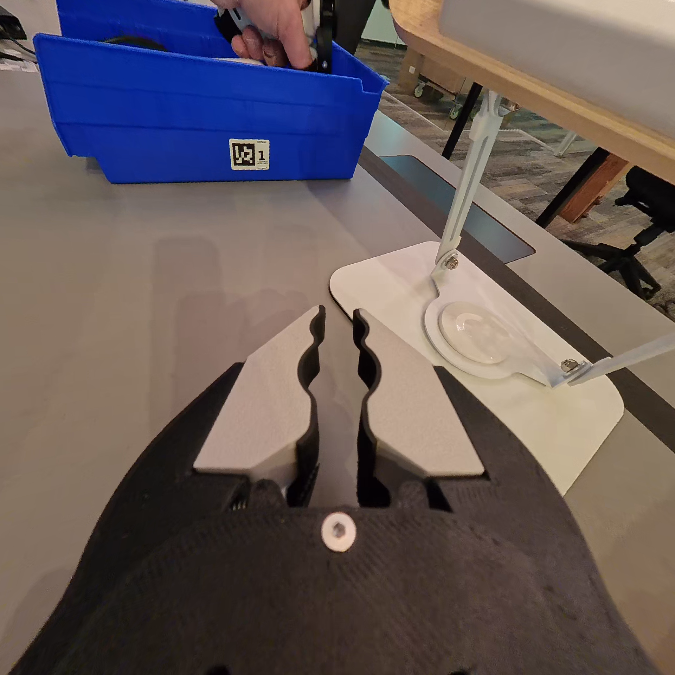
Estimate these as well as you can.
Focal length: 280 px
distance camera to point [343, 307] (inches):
9
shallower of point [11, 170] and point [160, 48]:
point [11, 170]
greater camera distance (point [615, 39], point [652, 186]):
point [652, 186]
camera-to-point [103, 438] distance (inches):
6
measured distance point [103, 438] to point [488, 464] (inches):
7
